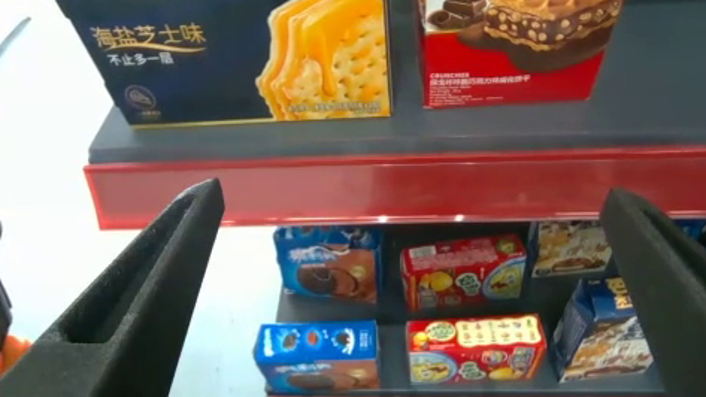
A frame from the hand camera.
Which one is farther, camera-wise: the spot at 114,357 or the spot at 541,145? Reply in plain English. The farther one is the spot at 541,145.
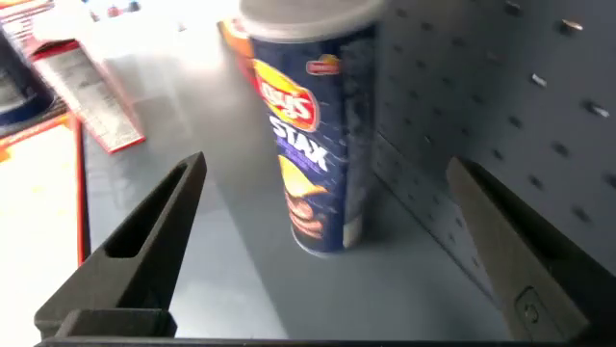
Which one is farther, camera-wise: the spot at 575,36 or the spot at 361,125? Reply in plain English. The farther one is the spot at 361,125.
